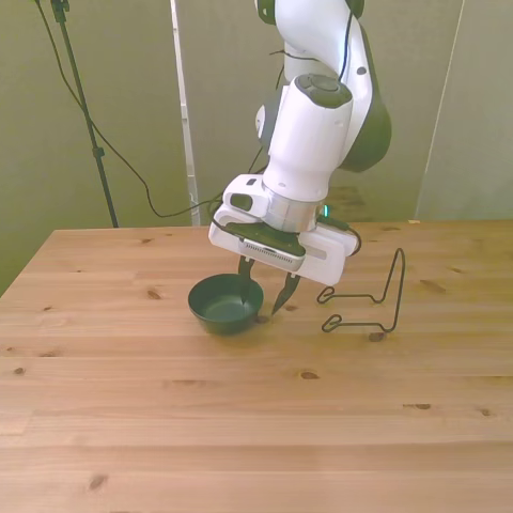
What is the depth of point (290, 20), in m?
0.65
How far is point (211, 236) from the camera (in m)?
0.61
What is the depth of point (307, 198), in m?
0.51
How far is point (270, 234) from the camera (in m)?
0.58
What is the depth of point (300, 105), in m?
0.46
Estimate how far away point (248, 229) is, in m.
0.59
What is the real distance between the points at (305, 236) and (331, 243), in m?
0.04
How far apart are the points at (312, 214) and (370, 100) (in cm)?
18.4
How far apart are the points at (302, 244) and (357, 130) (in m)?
0.16
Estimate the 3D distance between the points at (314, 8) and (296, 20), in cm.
3.2
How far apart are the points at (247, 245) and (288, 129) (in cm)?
18.2
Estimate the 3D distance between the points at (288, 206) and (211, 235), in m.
0.14
